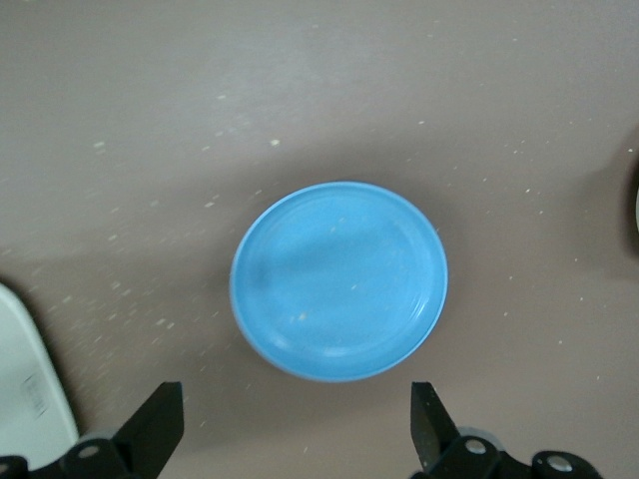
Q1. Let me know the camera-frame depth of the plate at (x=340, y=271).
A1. From the viewpoint of this photo, the plate at (x=340, y=271) is 0.371 m away.

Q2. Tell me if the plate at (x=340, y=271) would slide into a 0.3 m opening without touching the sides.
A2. yes

